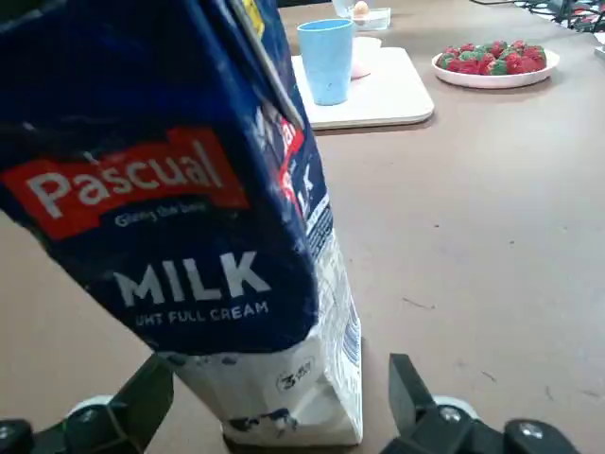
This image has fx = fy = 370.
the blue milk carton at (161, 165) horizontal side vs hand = Left
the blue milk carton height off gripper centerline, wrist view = 7.7 centimeters up
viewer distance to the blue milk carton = 7.6 centimeters
